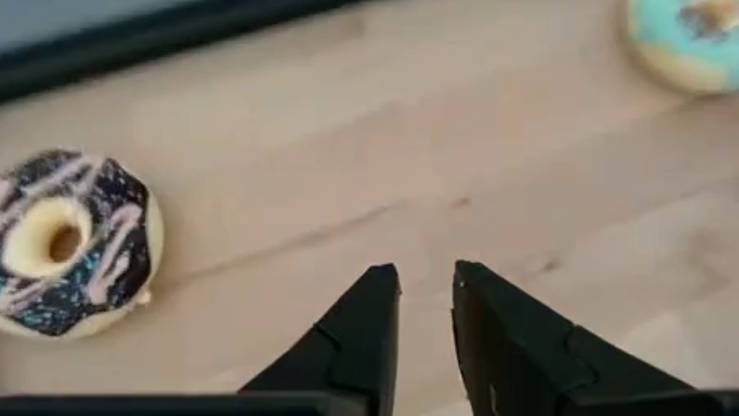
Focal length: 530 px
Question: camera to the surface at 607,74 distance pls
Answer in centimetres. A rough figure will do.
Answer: 30 cm

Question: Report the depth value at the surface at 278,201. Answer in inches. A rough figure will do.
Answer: 10 in

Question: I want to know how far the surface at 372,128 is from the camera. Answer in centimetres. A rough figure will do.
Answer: 28 cm

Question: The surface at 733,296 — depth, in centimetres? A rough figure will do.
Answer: 26 cm

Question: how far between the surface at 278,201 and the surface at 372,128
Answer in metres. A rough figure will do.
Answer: 0.06 m

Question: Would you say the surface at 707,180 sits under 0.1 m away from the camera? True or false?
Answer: false

